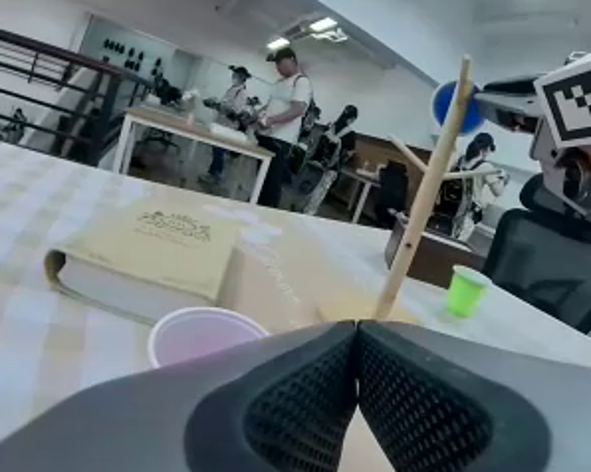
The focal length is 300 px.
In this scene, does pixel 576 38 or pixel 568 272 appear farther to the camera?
pixel 576 38

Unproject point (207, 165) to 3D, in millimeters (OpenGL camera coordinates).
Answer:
(-1273, 968, -4198)

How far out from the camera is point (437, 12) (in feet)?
8.731

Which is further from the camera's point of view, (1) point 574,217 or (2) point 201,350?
(1) point 574,217

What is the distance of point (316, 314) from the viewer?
0.388 m

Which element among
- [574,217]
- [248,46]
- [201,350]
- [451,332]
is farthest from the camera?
[248,46]

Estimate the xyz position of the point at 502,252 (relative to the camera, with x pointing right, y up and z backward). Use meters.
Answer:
(0.789, -0.094, -0.999)

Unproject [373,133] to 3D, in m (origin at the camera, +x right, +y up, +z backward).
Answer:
(1.312, 1.728, -4.758)

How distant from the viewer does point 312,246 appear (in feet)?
2.055

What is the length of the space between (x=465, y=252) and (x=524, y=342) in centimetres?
22.1

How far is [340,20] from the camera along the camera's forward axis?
8.133 ft

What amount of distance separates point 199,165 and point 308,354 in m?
4.437

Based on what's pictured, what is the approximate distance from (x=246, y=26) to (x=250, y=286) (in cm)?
578.7

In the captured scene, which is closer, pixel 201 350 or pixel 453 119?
pixel 201 350

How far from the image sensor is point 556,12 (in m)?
1.942

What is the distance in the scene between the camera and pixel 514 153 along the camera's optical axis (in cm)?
283.9

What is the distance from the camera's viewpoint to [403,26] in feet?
8.577

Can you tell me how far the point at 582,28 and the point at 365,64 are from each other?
12.280ft

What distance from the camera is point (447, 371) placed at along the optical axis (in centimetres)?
7.2

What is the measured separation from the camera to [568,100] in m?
0.155

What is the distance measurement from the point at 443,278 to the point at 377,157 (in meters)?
4.304

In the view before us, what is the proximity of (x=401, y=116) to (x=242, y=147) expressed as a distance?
303.9cm

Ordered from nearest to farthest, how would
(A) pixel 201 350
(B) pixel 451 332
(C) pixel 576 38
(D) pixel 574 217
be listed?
1. (A) pixel 201 350
2. (B) pixel 451 332
3. (D) pixel 574 217
4. (C) pixel 576 38
